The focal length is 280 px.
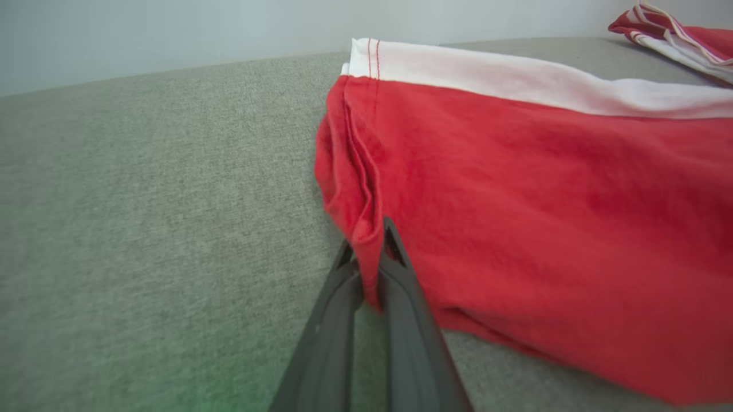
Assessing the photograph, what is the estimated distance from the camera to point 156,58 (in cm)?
28.9

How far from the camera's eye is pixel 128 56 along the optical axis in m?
0.28

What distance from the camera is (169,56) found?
289 millimetres

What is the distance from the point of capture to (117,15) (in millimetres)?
249

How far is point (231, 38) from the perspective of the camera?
299 mm

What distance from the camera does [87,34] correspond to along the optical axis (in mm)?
250

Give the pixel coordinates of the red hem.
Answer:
(367, 252)

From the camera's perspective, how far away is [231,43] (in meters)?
0.30
